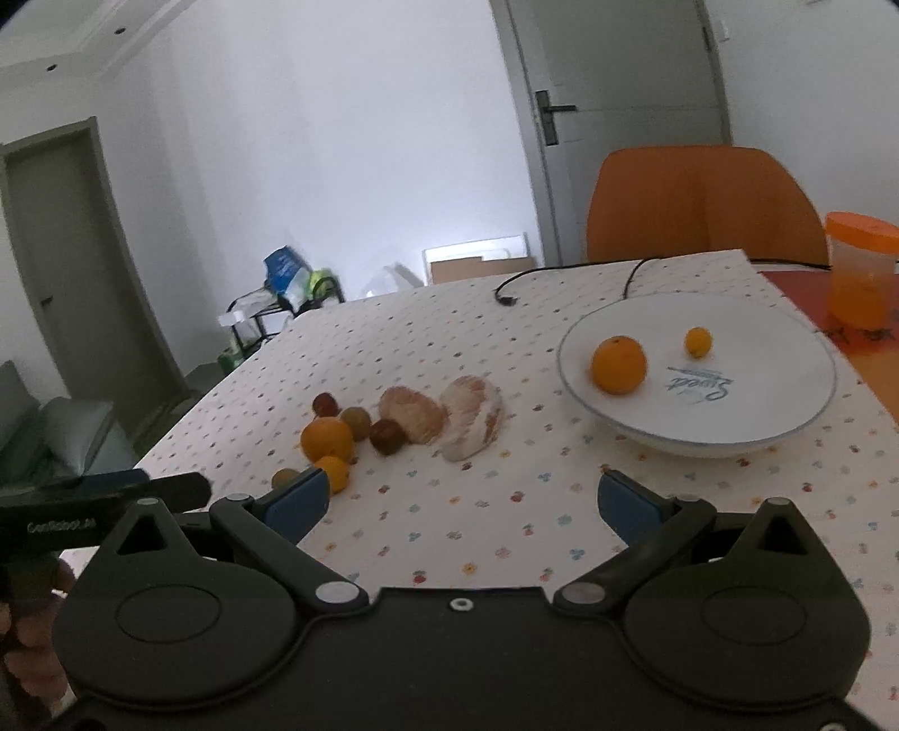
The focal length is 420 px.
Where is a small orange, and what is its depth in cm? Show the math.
Pixel: (619, 366)
Edge pixels: (619, 336), (619, 395)
Size in the image = 395 - 336 = 59 px
Actual size ≈ 4.0 cm
Depth = focal length * actual size / size in the image = 420 * 4.0 / 59 = 28.5 cm
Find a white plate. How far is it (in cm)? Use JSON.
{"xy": [766, 379], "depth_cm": 24.7}
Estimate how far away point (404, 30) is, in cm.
127.4
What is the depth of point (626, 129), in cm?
132.3
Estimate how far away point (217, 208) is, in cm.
182.1
